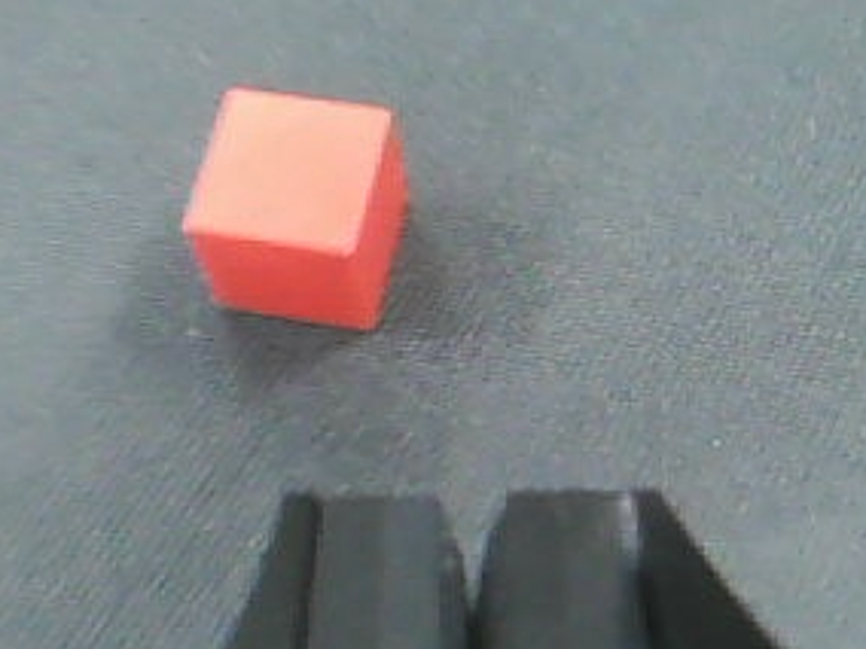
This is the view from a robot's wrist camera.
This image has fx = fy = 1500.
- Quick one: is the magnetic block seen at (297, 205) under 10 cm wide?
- yes
